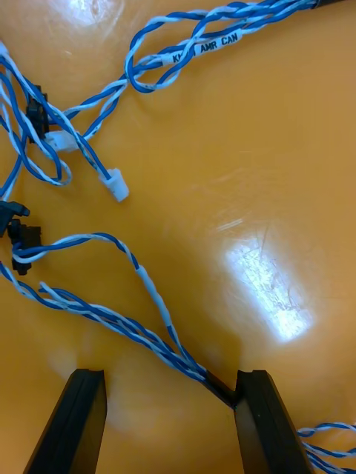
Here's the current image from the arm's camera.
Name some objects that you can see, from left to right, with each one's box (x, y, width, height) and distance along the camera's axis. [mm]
1. blue white twisted cable: [0, 0, 317, 186], 80 mm
2. blue white twisted cable: [0, 233, 206, 148], 94 mm
3. black plastic connector: [7, 219, 35, 57], 86 mm
4. black plastic connector: [26, 85, 23, 58], 76 mm
5. white plastic connector: [45, 130, 34, 23], 78 mm
6. white plastic connector: [100, 169, 29, 33], 85 mm
7. blue white twisted cable: [297, 422, 59, 52], 118 mm

